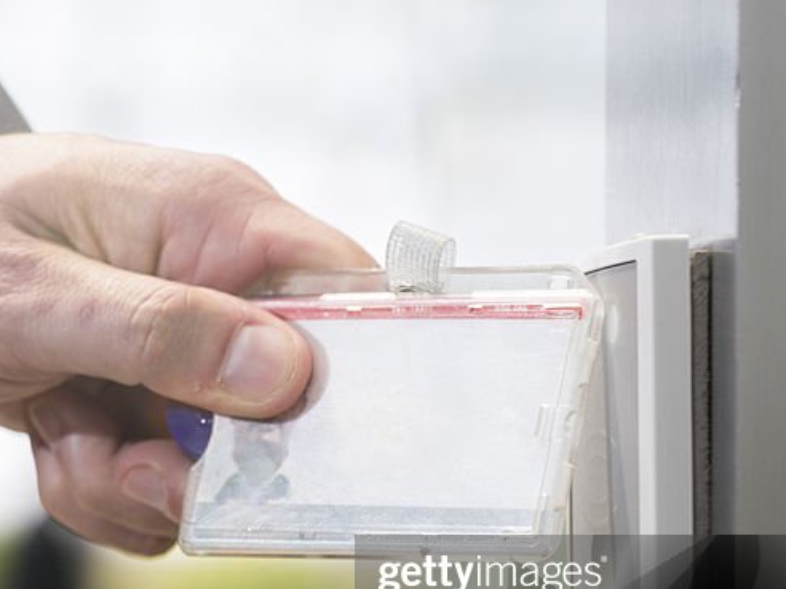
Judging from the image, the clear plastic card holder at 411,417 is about 4 in long.
